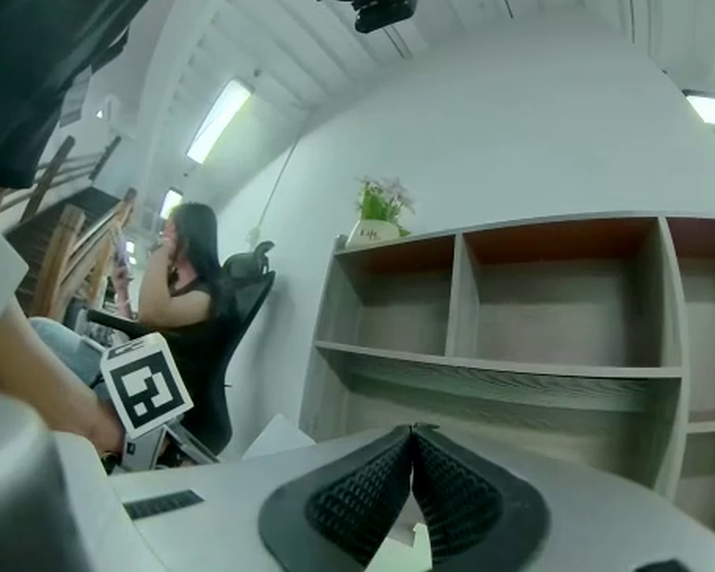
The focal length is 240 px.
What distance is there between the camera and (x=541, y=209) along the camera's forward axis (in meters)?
0.396

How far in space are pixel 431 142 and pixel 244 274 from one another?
0.850m

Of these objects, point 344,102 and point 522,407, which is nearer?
point 522,407

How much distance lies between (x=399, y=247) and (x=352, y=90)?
5.571 ft

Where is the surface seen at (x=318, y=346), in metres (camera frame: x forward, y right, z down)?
(0.519, -0.088, 0.131)

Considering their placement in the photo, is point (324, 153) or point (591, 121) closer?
point (591, 121)

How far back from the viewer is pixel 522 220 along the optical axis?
293mm

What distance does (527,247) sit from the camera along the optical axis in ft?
1.100

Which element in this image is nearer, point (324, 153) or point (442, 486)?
point (442, 486)

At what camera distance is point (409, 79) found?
1034 millimetres

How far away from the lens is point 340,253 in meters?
0.561

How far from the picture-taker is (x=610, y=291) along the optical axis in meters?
0.260

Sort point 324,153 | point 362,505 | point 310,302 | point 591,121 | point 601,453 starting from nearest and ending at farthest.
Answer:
1. point 362,505
2. point 601,453
3. point 591,121
4. point 310,302
5. point 324,153

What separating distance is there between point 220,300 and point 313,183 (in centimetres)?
72.8

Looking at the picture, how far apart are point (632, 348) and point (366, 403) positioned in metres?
0.551

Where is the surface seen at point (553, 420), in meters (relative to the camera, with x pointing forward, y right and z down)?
(0.265, 0.308, 0.222)

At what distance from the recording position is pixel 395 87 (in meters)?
1.090

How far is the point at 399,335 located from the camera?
0.529 metres

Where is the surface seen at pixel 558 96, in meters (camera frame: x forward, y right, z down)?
(0.440, 0.557, -0.594)

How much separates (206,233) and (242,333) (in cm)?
37.0

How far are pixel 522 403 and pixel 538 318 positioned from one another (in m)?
0.155

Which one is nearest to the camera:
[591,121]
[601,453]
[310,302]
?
[601,453]

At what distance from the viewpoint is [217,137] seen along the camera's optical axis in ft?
6.177
